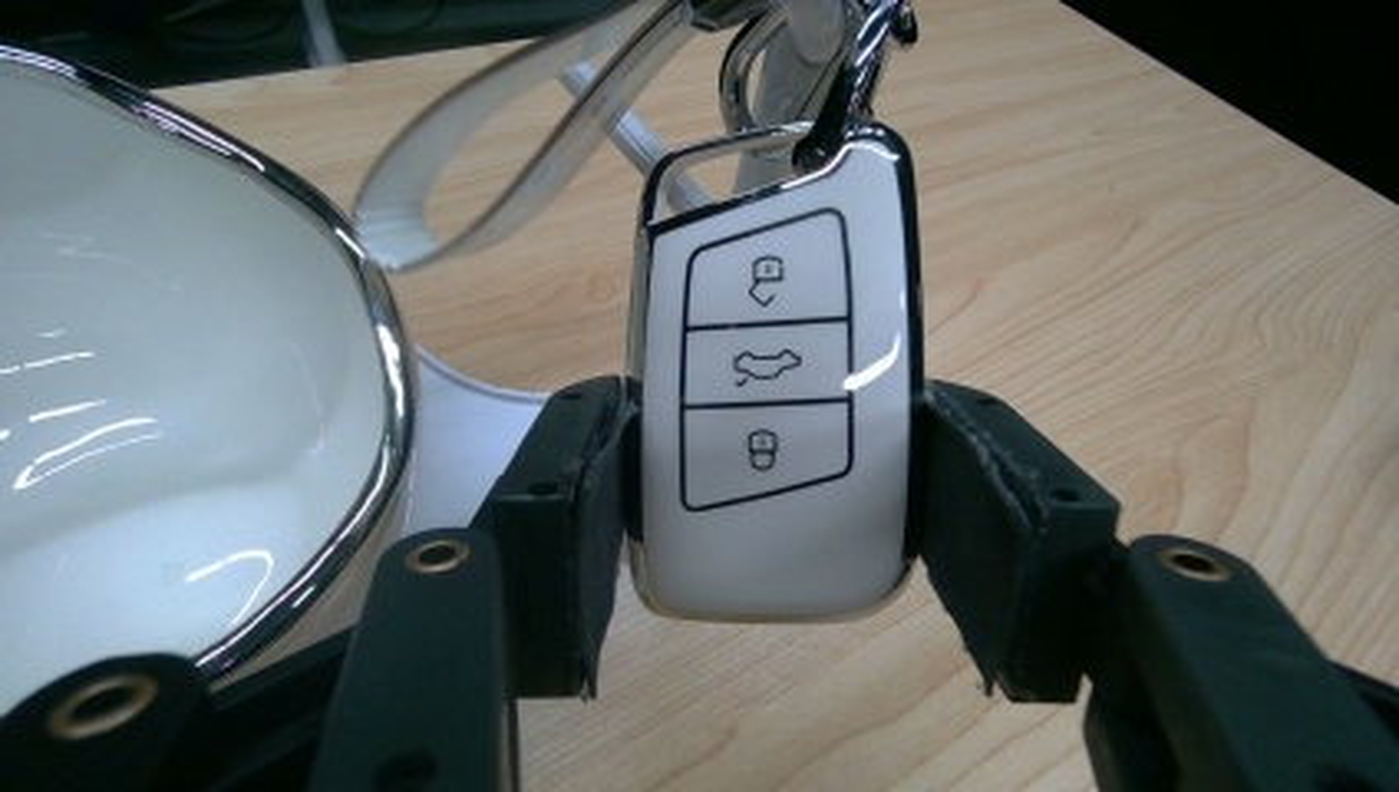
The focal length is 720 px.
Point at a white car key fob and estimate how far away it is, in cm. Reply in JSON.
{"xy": [773, 361], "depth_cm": 9.4}
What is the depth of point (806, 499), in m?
0.090
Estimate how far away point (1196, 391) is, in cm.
27.2
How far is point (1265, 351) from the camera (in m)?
0.293
